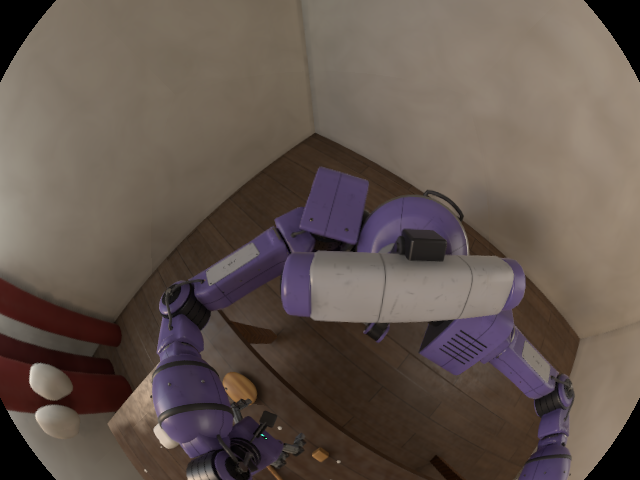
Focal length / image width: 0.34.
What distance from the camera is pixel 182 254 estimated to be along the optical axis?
5.389 ft

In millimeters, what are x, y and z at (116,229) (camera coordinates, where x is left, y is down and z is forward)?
(1497, -77, 1077)

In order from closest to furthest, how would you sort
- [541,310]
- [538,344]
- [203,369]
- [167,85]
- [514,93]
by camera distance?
1. [203,369]
2. [514,93]
3. [167,85]
4. [538,344]
5. [541,310]

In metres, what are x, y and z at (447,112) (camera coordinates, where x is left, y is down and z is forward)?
(-0.836, -0.836, 1.063)

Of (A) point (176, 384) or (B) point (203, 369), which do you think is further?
(B) point (203, 369)

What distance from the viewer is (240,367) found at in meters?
0.588

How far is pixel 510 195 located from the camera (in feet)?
3.545

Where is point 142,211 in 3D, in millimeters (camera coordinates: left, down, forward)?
(1326, -213, 1213)

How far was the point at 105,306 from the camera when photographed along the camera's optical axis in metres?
1.206

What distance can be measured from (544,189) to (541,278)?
923mm

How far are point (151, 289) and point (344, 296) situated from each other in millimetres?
2059

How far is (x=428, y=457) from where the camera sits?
802 millimetres

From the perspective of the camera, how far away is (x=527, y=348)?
0.874 feet

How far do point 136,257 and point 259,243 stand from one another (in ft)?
5.568

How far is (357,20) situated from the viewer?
894 millimetres

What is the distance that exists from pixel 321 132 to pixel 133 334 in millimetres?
2811

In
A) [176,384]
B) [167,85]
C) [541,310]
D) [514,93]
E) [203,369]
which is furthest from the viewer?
[541,310]

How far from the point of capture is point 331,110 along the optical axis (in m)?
1.801

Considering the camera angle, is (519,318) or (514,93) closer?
(514,93)

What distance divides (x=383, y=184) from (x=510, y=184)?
3.584 ft

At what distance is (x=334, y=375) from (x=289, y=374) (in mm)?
291

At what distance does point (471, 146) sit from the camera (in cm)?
110.5

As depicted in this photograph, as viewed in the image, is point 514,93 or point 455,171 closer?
point 514,93
